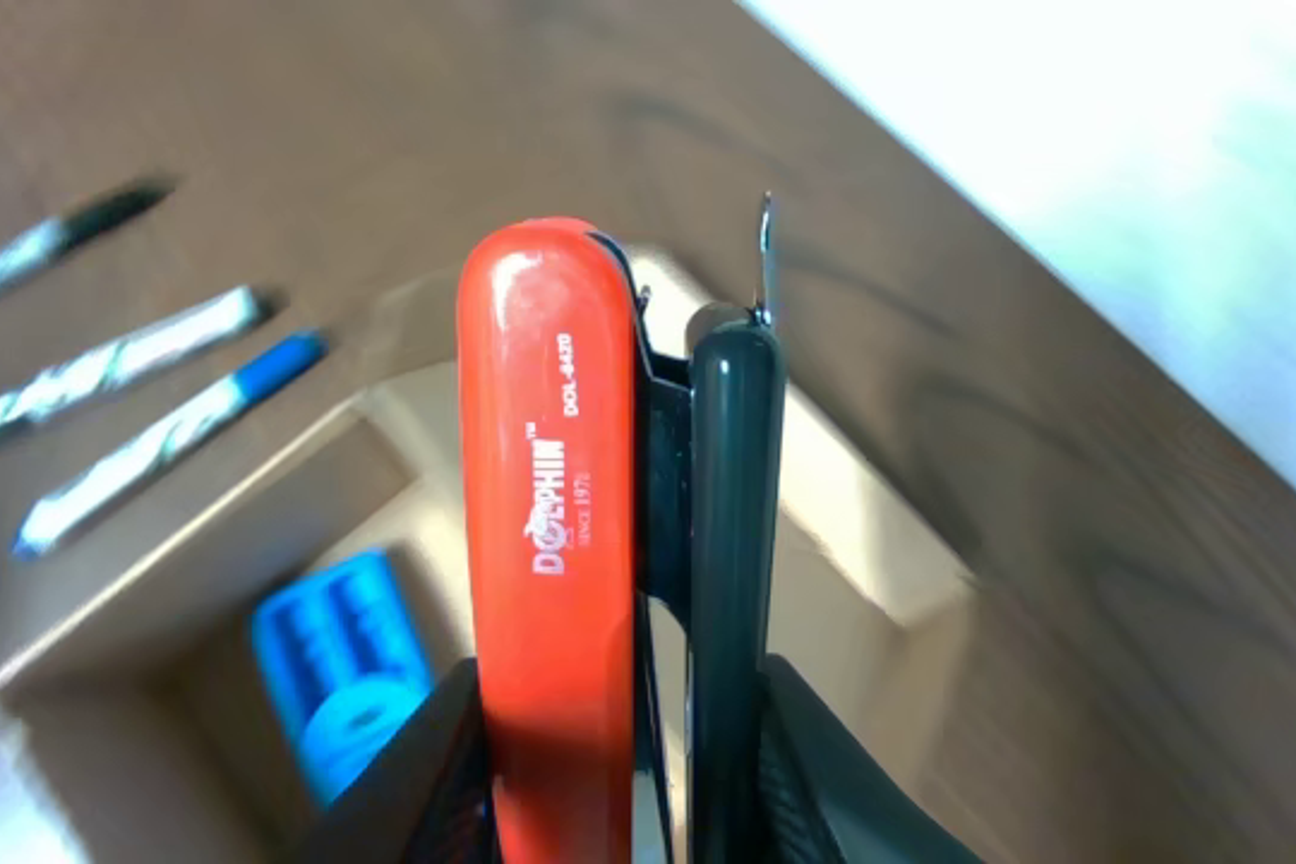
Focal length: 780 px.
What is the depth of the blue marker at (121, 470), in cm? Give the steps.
Real span ≈ 15.4 cm
Endpoints: (12, 547), (317, 333)
Span in the image = sqrt((317 - 12)^2 + (547 - 333)^2) = 373 px
Depth = focal length * real span / span in the image = 780 * 15.4 / 373 = 32.2 cm
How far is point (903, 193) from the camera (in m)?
0.402
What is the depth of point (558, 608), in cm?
7.5
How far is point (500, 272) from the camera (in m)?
0.067
